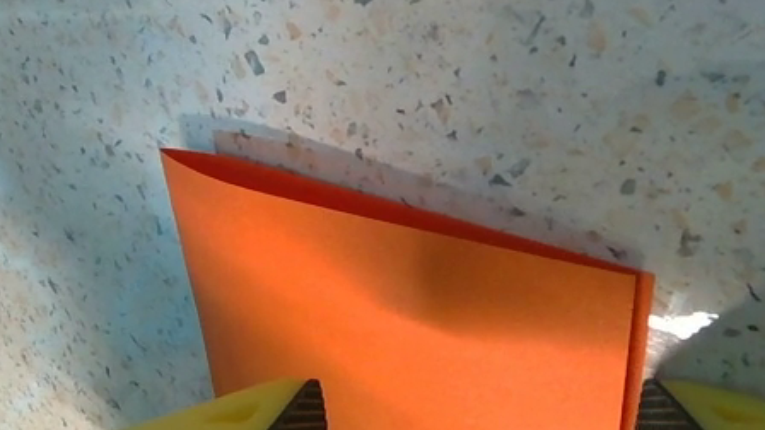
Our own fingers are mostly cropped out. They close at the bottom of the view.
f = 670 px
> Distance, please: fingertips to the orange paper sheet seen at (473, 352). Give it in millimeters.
14 millimeters
